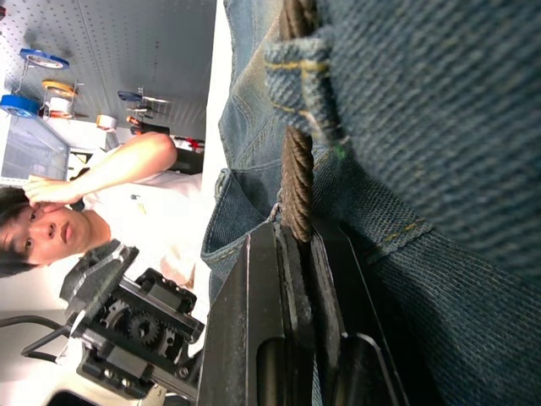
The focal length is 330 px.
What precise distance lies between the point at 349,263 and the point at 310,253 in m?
0.012

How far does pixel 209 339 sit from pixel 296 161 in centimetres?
4.3

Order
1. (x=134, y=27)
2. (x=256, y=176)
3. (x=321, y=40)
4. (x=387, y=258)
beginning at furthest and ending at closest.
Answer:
(x=134, y=27) > (x=256, y=176) > (x=387, y=258) > (x=321, y=40)

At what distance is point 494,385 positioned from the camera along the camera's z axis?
6.3cm

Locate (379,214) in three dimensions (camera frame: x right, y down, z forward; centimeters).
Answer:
(2.7, 0.4, 8.3)

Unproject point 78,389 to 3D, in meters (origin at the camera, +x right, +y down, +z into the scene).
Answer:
(-0.091, 0.091, 0.152)

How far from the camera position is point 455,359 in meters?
0.070

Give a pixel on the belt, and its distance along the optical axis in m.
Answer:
(297, 168), 0.080 m

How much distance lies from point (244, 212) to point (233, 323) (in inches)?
4.01

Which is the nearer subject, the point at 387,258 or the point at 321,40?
the point at 321,40

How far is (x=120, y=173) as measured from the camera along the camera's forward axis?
809 mm

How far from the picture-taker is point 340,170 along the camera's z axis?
0.097m

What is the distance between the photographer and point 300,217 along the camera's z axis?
81 mm

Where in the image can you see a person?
[127,194]

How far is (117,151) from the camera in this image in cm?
81.1

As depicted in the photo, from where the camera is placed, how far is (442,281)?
0.074 m

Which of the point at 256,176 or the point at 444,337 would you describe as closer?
the point at 444,337

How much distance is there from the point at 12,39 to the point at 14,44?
0.72 inches

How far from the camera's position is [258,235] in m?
0.078
